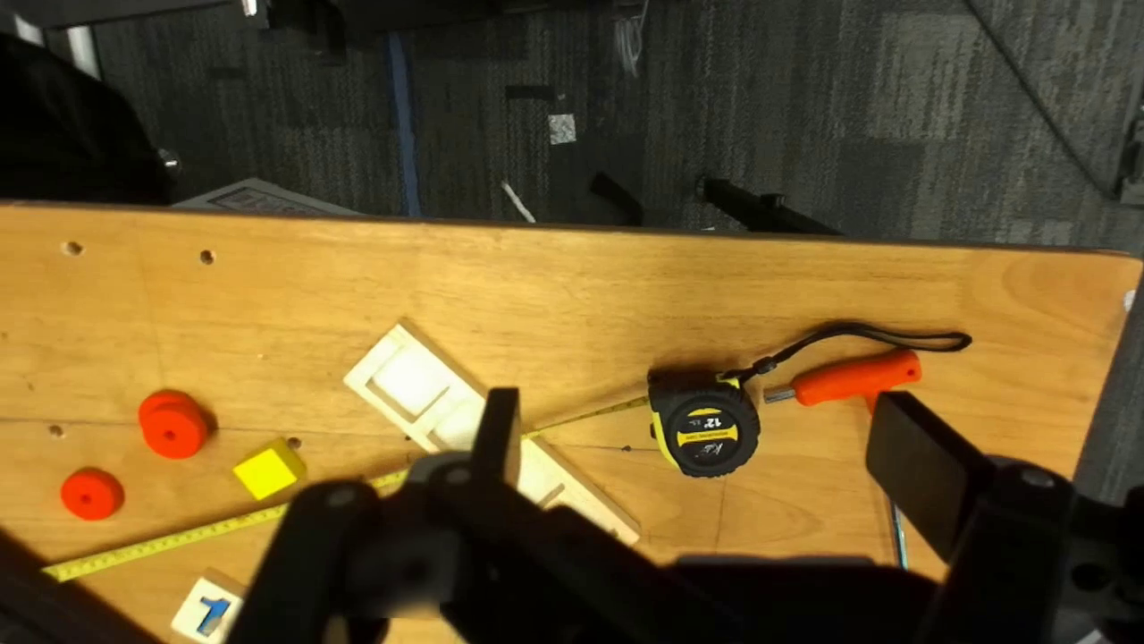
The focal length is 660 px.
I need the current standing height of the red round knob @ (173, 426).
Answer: 0.8 in.
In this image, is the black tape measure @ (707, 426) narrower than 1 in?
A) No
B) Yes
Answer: A)
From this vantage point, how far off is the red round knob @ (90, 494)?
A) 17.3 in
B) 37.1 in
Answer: A)
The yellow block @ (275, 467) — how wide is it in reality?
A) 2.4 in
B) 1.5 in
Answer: B)
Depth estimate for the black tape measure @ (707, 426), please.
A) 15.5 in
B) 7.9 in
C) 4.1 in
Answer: A)
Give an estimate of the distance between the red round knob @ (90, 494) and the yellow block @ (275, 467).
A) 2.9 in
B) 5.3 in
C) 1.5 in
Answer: B)
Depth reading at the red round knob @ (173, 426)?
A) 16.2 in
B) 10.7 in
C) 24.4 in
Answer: A)
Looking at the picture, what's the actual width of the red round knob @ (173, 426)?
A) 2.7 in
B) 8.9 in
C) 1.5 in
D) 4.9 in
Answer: C)
